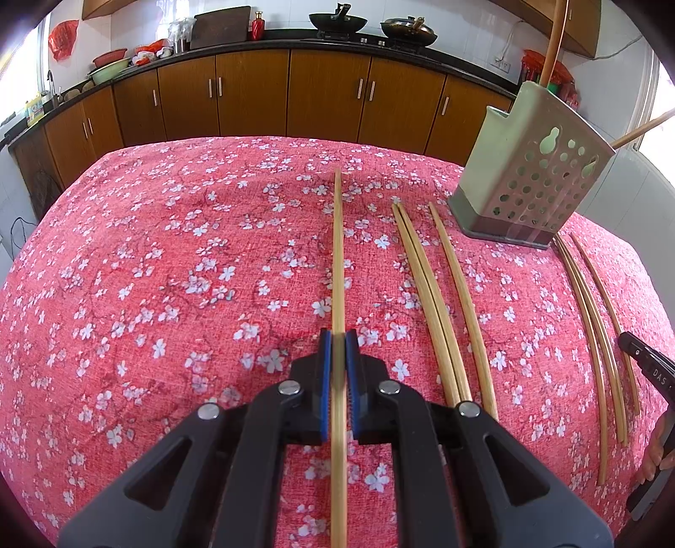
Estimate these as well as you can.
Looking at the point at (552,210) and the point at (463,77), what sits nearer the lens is the point at (552,210).
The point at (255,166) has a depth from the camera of 22.5 cm.
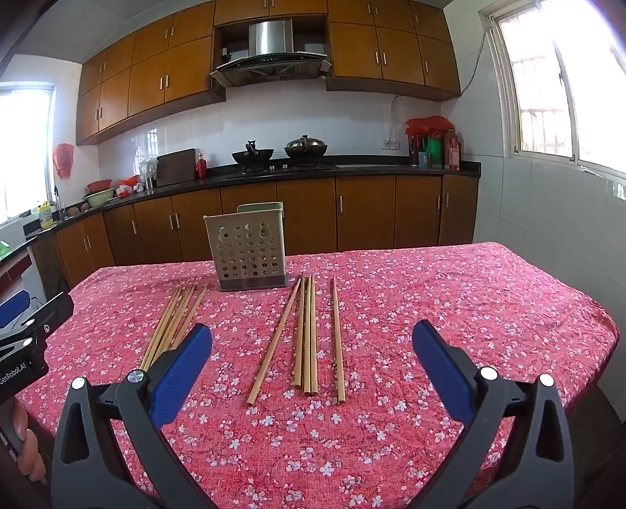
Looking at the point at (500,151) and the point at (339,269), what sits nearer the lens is the point at (339,269).
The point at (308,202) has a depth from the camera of 153.2 cm.
